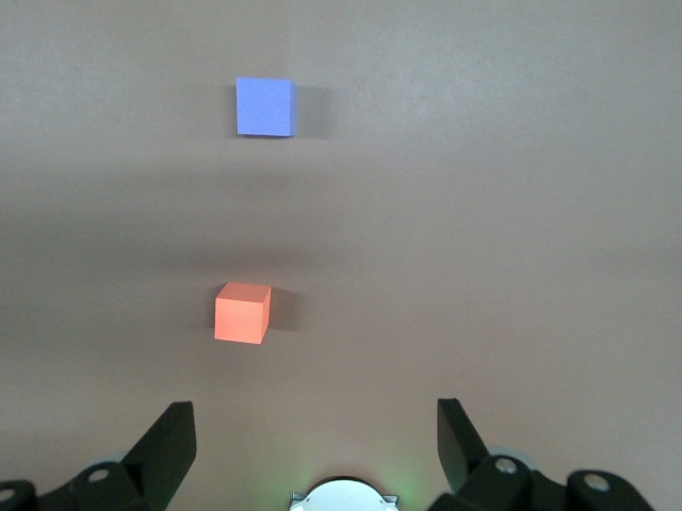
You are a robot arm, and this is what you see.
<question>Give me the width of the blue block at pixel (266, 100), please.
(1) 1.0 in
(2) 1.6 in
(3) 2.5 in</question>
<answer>3</answer>
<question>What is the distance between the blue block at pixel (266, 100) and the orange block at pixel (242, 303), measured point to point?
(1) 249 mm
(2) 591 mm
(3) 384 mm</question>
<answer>1</answer>
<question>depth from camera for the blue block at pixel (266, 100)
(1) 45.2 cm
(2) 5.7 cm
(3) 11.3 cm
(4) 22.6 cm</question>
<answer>1</answer>
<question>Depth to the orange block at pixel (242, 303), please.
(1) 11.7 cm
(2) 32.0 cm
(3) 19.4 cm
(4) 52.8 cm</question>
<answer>4</answer>
